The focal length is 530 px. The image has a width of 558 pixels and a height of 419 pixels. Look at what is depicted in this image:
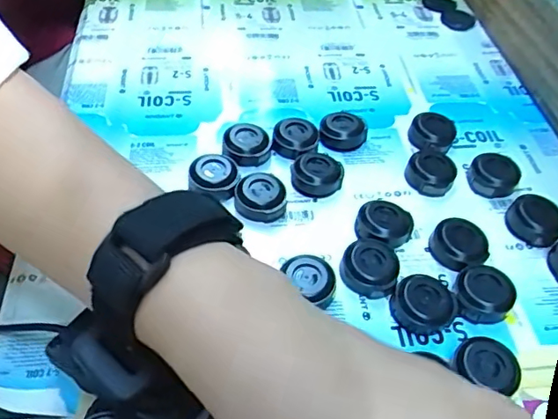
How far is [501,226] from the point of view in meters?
0.316

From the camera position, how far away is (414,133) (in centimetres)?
36.1

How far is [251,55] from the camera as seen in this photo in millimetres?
420

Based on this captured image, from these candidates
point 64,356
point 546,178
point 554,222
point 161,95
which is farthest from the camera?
point 161,95

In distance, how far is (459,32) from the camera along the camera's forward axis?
18.50 inches

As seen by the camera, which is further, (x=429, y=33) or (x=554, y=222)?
(x=429, y=33)

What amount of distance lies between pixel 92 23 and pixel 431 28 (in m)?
0.290

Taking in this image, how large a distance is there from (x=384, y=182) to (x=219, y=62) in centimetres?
16.8

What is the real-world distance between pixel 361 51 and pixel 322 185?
0.170m

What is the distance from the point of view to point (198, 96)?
0.384 metres

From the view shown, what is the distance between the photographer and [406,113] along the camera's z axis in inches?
15.04

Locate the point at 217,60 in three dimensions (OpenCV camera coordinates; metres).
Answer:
(-0.047, -0.116, 0.414)

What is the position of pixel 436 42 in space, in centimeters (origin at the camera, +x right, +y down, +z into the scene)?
(13.3, -14.0, 44.9)

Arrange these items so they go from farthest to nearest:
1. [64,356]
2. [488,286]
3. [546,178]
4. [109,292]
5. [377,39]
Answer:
[377,39], [546,178], [488,286], [64,356], [109,292]

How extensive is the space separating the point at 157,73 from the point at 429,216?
0.224 m

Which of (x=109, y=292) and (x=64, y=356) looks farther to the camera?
(x=64, y=356)

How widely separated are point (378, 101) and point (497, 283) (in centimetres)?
17.1

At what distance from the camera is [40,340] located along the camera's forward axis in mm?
253

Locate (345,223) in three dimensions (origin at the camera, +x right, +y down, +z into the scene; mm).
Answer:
(39, 8, 312)

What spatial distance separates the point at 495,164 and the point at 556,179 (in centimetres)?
4.6

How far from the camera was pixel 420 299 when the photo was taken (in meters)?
0.273

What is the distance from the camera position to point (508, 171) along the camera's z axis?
0.331 metres

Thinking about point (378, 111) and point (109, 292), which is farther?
point (378, 111)
